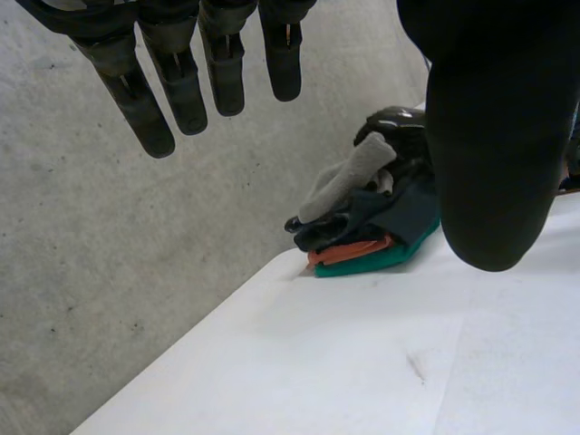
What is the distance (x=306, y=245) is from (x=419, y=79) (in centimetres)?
203.2

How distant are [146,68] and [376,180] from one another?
1.886ft

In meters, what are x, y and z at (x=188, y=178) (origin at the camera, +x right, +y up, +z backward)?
(-0.234, 0.097, -0.811)

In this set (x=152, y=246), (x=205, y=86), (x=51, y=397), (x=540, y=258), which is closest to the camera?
(x=540, y=258)

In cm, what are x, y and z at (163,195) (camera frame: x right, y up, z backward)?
(-27.1, 5.4, -75.7)

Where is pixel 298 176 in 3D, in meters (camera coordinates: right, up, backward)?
(0.024, 0.140, -1.124)

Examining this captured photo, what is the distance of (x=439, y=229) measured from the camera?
66.4 cm

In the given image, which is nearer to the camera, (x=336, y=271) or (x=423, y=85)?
(x=336, y=271)

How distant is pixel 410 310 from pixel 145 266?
501mm

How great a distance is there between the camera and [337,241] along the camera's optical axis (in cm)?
62.6

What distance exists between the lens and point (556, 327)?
1.107ft

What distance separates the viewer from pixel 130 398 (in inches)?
22.49

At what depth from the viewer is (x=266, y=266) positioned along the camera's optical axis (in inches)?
35.86

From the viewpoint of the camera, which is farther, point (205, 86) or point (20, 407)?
point (205, 86)

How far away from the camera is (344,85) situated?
4.825 ft

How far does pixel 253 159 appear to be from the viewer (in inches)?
38.78

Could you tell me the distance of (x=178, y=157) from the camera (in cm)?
80.2

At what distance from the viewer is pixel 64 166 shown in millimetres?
621

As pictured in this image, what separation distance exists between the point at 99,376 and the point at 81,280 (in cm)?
16.6

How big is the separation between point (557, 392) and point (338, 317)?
0.283m

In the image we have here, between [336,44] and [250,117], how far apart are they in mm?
720

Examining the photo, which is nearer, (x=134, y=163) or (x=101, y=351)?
(x=101, y=351)

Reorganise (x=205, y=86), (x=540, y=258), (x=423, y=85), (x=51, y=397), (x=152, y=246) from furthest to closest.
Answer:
(x=423, y=85) → (x=205, y=86) → (x=152, y=246) → (x=51, y=397) → (x=540, y=258)
